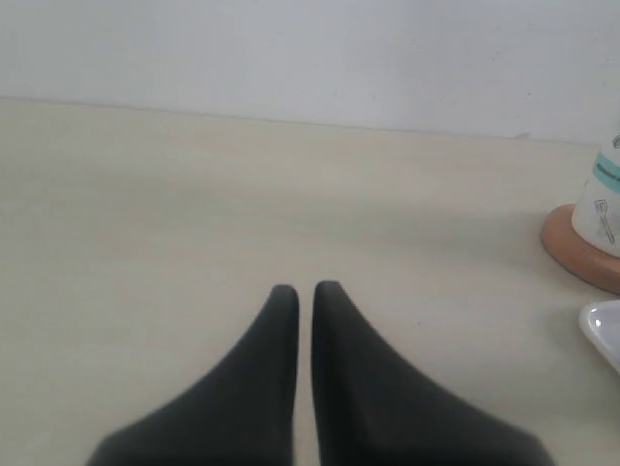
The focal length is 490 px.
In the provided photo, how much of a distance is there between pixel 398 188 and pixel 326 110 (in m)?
0.174

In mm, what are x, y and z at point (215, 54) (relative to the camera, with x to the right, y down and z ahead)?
(-116, -218, 599)

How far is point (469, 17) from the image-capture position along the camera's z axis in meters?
0.586

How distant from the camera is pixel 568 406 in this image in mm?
330

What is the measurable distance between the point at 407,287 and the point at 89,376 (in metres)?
0.241

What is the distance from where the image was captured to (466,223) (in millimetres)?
498

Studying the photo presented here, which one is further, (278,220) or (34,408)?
(278,220)

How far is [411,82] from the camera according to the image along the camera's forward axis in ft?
2.071

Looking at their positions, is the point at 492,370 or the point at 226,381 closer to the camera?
the point at 226,381

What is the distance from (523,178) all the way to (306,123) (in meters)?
0.278

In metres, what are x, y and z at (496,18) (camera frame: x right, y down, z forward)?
(0.224, -0.256, 0.588)

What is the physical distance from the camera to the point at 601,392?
34.2cm

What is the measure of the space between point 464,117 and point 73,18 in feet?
1.641

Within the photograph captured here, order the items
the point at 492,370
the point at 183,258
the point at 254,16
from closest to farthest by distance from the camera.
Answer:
the point at 492,370, the point at 183,258, the point at 254,16

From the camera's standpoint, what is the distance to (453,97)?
0.645 m

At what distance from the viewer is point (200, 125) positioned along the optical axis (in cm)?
61.8

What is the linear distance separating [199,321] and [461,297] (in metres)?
0.208

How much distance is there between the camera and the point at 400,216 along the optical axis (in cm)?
49.5

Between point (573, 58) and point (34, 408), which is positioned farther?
point (573, 58)

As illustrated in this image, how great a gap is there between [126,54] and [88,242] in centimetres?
29.1

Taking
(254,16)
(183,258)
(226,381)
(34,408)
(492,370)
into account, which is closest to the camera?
(226,381)

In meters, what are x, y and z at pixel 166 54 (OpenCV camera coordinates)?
(-0.175, -0.217, 0.596)

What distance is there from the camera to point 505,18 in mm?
588
